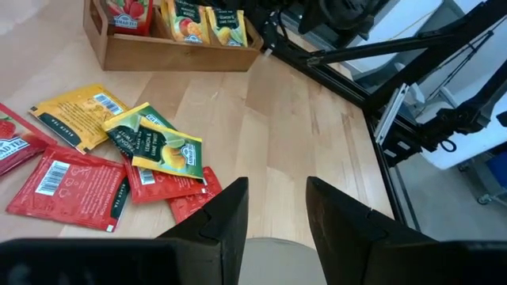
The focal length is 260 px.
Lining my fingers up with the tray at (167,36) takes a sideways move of 5 inches to the left.
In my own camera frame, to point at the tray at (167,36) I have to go up.
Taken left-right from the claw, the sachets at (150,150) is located 5 inches to the left.
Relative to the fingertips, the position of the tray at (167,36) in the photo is higher.
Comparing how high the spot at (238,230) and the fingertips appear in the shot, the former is lower.
